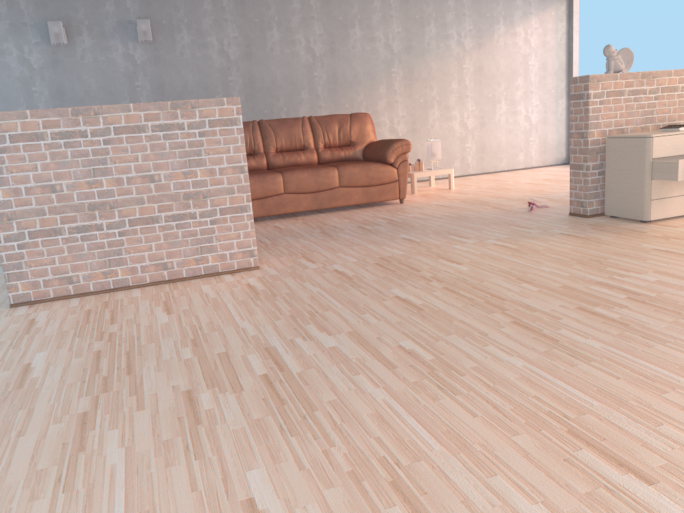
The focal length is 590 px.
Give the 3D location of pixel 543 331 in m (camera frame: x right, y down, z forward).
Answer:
(0.79, 0.29, 2.31)

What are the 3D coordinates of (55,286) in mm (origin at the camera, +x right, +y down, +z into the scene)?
(-1626, 173, 3366)

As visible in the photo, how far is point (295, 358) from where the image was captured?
2247 millimetres

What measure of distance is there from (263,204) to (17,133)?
8.70ft

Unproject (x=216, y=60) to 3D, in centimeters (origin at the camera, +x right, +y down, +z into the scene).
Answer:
(-146, -228, 690)

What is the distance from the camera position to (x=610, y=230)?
13.3ft

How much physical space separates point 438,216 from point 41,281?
3.18 metres

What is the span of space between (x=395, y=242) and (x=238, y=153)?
131 centimetres

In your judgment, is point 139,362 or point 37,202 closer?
point 139,362

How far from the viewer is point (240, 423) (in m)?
1.78

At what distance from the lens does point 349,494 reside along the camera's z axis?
4.58 ft

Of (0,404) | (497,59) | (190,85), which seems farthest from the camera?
(497,59)

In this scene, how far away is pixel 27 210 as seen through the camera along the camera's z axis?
3.25 meters

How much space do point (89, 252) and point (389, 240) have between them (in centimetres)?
202

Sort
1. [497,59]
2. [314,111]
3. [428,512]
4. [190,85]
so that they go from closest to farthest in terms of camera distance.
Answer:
[428,512] → [190,85] → [314,111] → [497,59]

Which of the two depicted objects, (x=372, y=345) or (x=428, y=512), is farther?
(x=372, y=345)

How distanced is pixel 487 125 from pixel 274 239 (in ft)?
15.4

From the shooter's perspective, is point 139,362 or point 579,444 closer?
point 579,444

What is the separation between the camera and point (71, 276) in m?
3.38

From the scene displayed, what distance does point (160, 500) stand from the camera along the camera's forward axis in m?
1.43

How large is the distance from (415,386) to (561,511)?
70cm

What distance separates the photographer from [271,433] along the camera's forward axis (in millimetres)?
1705

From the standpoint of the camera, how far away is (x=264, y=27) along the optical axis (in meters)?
7.01
